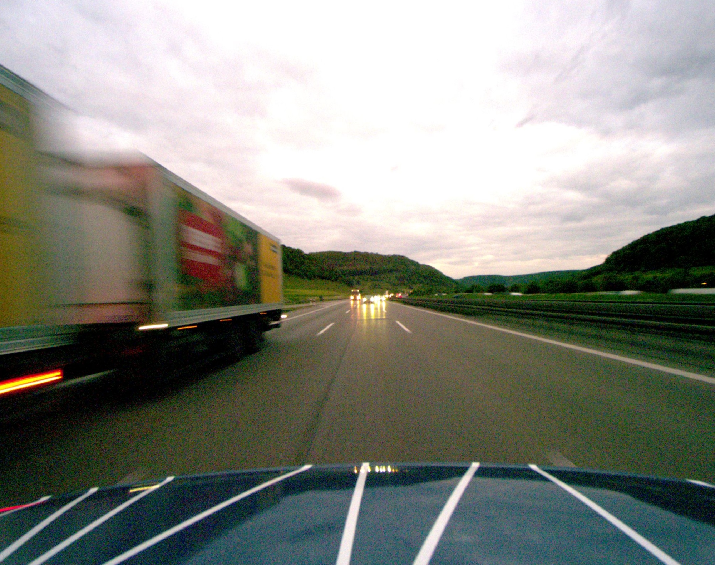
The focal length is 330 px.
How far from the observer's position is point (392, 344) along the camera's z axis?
416 inches

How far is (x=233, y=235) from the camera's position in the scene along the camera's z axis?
8.05 meters

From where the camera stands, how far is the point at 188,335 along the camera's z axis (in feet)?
23.0

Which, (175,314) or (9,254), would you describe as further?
(175,314)

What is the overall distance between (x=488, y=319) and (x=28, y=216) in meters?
19.0

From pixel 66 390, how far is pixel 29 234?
2.43 m

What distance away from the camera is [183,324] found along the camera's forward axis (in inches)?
224

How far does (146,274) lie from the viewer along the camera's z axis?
199 inches

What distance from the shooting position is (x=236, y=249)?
27.0ft

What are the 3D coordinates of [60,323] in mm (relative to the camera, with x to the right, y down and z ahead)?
(-3046, 426, 3415)

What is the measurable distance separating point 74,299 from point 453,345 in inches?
349

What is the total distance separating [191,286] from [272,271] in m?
5.06

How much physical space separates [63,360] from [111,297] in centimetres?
192

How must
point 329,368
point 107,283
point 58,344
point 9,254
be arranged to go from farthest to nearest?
point 329,368
point 107,283
point 58,344
point 9,254

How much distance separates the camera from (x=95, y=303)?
5.03 m

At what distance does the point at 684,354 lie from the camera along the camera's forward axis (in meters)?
7.48

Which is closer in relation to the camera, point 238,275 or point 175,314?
point 175,314

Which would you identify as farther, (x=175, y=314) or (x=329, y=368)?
(x=329, y=368)

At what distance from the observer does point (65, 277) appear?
3.54 m

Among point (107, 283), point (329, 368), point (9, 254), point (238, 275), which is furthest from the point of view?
point (238, 275)

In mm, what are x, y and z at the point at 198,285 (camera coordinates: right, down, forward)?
(-2979, 60, 6193)

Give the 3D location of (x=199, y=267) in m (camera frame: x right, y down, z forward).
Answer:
(-3.02, -0.27, 6.34)

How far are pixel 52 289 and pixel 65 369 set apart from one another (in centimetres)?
85
